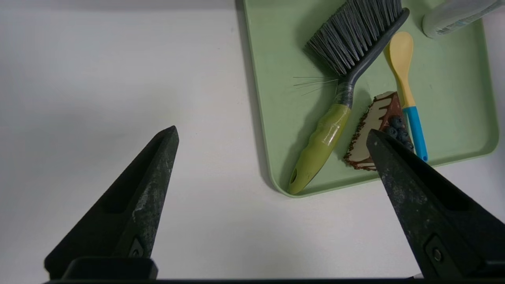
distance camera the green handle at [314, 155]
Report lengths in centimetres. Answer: 28.0
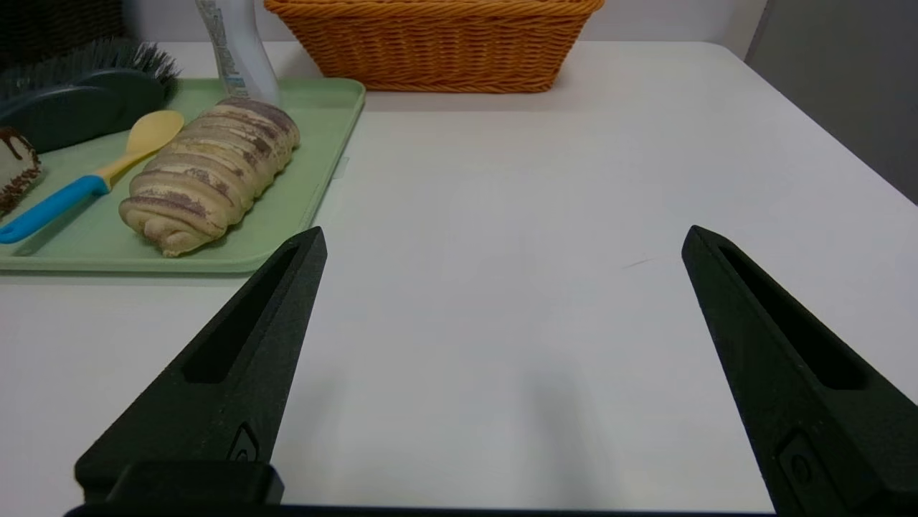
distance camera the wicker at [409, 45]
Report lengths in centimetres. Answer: 41.1
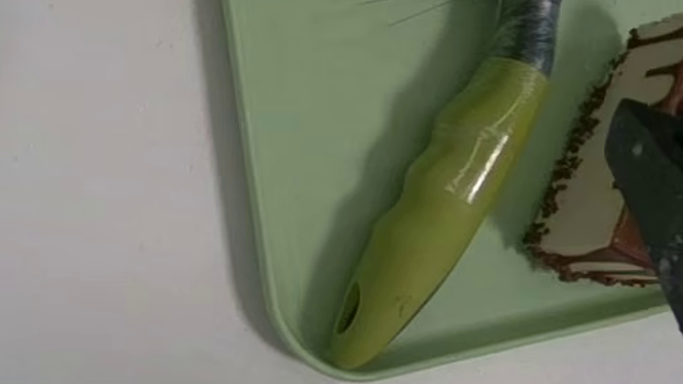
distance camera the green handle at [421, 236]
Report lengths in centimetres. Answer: 27.9
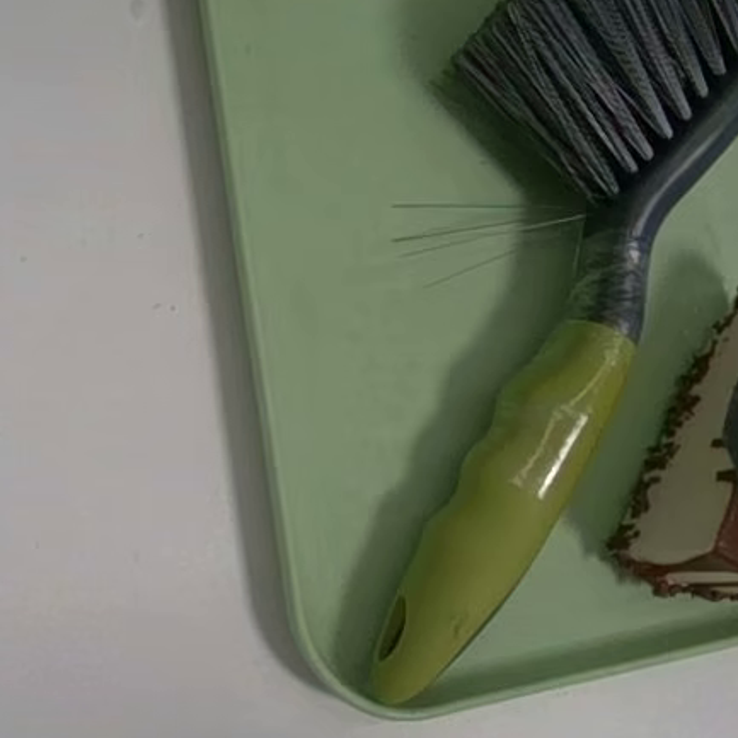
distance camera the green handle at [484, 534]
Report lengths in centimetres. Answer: 28.5
